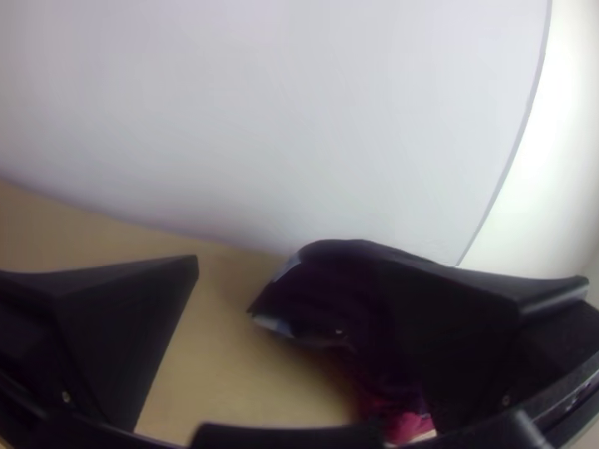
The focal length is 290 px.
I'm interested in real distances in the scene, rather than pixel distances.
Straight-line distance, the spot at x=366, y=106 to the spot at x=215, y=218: 39.2 centimetres.
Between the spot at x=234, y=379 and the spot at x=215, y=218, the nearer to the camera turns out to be the spot at x=234, y=379.
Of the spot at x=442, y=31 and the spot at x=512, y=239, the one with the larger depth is the spot at x=512, y=239.
